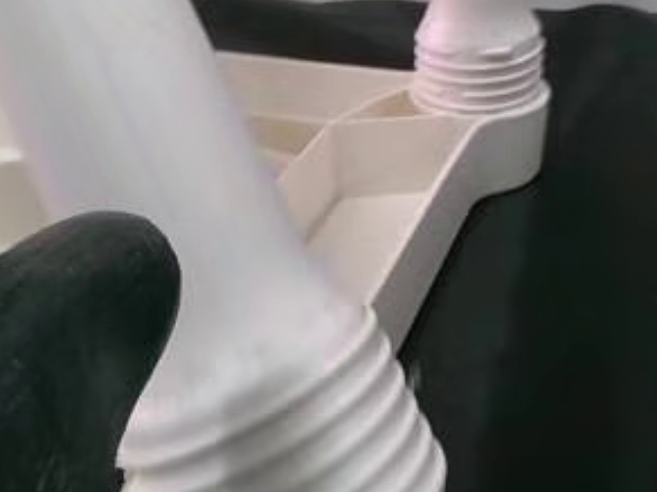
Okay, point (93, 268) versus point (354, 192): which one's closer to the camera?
Point (93, 268).

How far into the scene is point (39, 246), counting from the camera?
0.087 m.

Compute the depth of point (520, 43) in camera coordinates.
0.352 m.

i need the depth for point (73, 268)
0.081 m.

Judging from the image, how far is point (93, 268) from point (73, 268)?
0.003 m.

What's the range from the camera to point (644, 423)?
0.245 m.

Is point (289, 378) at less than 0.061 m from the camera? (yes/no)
No.

